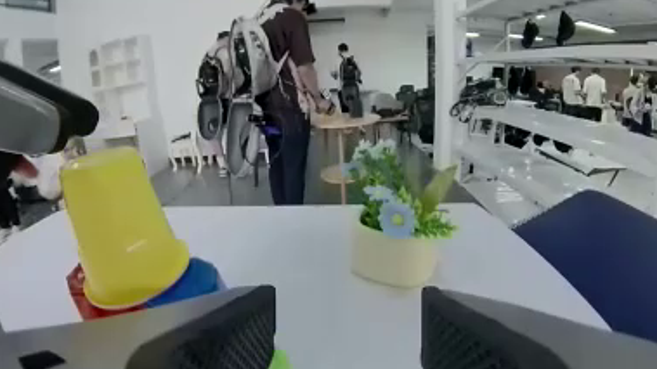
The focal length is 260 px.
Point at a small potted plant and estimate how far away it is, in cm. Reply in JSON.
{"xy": [401, 226], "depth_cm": 22.6}
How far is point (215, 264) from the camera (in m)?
0.378
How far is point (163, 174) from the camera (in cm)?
311.0
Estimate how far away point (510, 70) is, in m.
2.342
